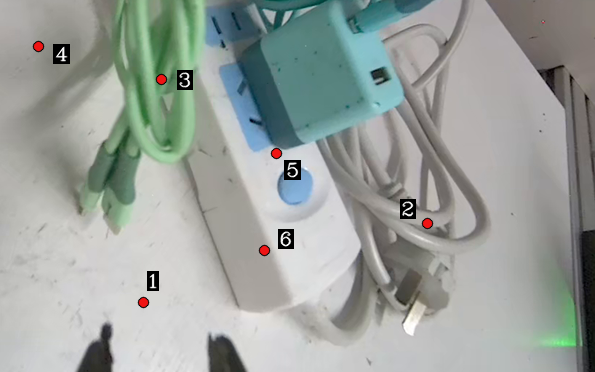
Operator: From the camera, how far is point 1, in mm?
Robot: The camera is separated from point 1 by 171 millimetres.
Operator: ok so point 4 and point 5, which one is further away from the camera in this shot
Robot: Between point 4 and point 5, the one lying at greater depth is point 5.
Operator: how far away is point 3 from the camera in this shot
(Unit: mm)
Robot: The camera's distance to point 3 comes out to 112 millimetres.
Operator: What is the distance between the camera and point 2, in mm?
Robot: The z-distance from the camera to point 2 is 248 millimetres.
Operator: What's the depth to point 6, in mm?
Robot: The camera sees point 6 at a depth of 185 millimetres.
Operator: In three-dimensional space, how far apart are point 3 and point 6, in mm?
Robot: The segment joining point 3 and point 6 has a length of 87 millimetres.
